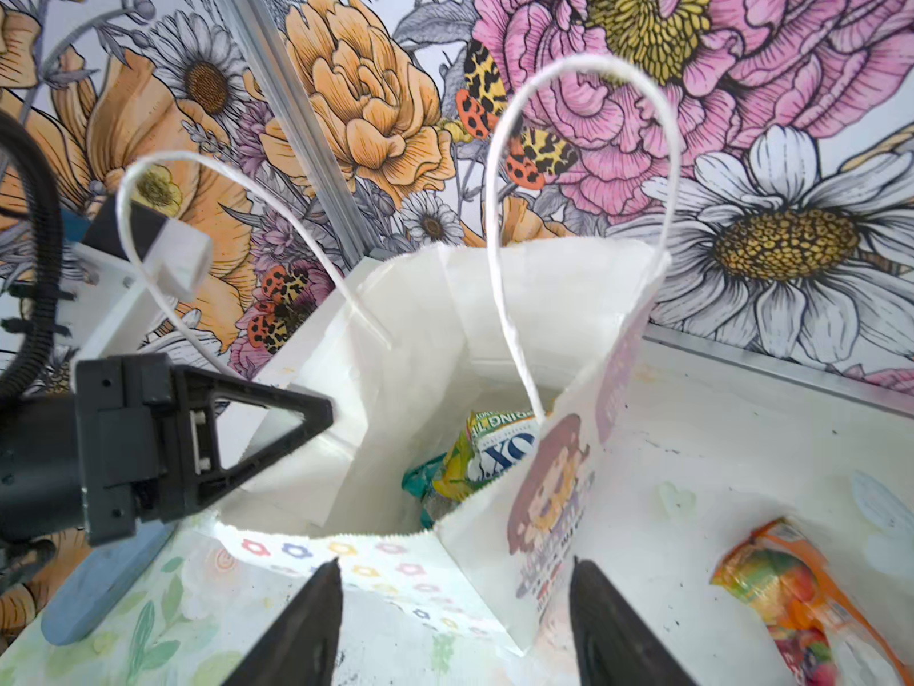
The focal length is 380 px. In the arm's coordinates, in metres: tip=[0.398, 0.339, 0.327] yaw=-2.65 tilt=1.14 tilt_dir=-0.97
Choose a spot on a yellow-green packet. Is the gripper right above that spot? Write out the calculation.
Yellow-green packet: at (490, 454)
Spot straight below the gripper: (535, 652)
Gap right in the image ≈ -0.010 m
Gap up in the image ≈ 0.107 m
Image right, in the arm's axes = (cos(yaw), sin(yaw)) = (cos(-2.65), sin(-2.65)) = (-0.882, -0.472)
Image up, in the arm's axes = (-sin(yaw), cos(yaw)) = (0.472, -0.882)
Move = gap right · image right + gap up · image up = -0.010 · (-0.882, -0.472) + 0.107 · (0.472, -0.882) = (0.059, -0.090) m
Target = tip + move = (0.398, 0.339) + (0.059, -0.090) = (0.457, 0.249) m
Length of the move = √(0.059² + (-0.090)²) = 0.108 m
Lined up (within 0.02 m)? 0.108 ≥ 0.02, so no
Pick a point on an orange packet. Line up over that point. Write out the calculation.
Orange packet: at (778, 580)
Spot straight below the gripper: (535, 652)
Gap right in the image ≈ 0.176 m
Gap up in the image ≈ 0.032 m
Image right, in the arm's axes = (cos(yaw), sin(yaw)) = (cos(-2.65), sin(-2.65)) = (-0.882, -0.472)
Image up, in the arm's axes = (-sin(yaw), cos(yaw)) = (0.472, -0.882)
Move = gap right · image right + gap up · image up = 0.176 · (-0.882, -0.472) + 0.032 · (0.472, -0.882) = (-0.140, -0.111) m
Target = tip + move = (0.398, 0.339) + (-0.140, -0.111) = (0.258, 0.228) m
Length of the move = √((-0.140)² + (-0.111)²) = 0.179 m
Lined up already (within 0.02 m)? 0.179 ≥ 0.02, so no
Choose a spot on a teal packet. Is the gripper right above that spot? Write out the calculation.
Teal packet: at (422, 476)
Spot straight below the gripper: (535, 652)
Gap right in the image ≈ -0.082 m
Gap up in the image ≈ 0.123 m
Image right, in the arm's axes = (cos(yaw), sin(yaw)) = (cos(-2.65), sin(-2.65)) = (-0.882, -0.472)
Image up, in the arm's axes = (-sin(yaw), cos(yaw)) = (0.472, -0.882)
Move = gap right · image right + gap up · image up = -0.082 · (-0.882, -0.472) + 0.123 · (0.472, -0.882) = (0.130, -0.070) m
Target = tip + move = (0.398, 0.339) + (0.130, -0.070) = (0.528, 0.269) m
Length of the move = √(0.130² + (-0.070)²) = 0.148 m
Lined up (within 0.02 m)? 0.148 ≥ 0.02, so no
